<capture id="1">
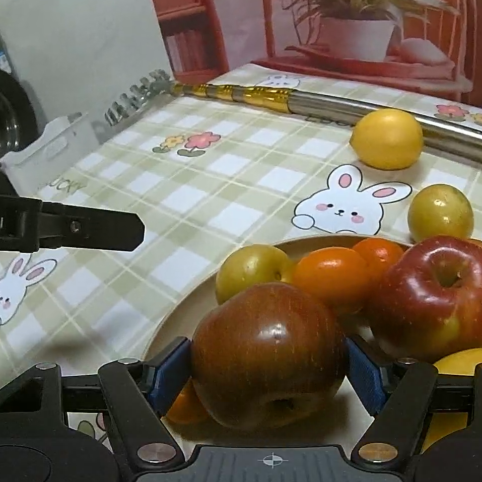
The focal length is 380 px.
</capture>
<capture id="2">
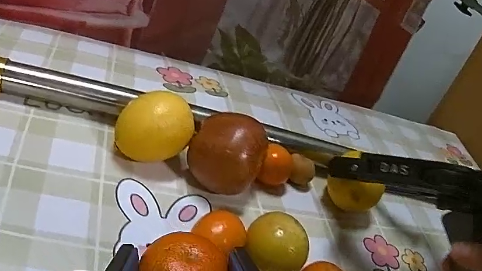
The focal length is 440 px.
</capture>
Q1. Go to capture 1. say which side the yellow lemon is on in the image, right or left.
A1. Right.

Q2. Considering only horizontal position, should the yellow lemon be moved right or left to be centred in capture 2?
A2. Right.

